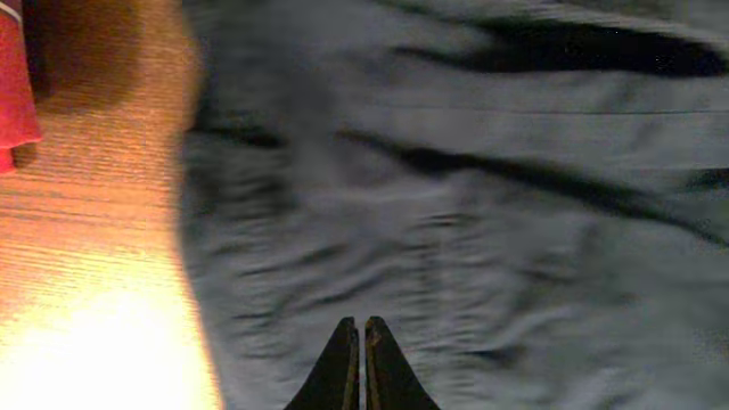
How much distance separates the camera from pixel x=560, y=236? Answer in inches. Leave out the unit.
7.2
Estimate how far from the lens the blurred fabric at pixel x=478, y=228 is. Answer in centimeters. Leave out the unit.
18.4
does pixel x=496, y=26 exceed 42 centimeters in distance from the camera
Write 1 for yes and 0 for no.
0
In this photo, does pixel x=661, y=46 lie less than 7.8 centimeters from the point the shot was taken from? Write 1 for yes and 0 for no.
0
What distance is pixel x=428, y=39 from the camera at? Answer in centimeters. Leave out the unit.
17.1
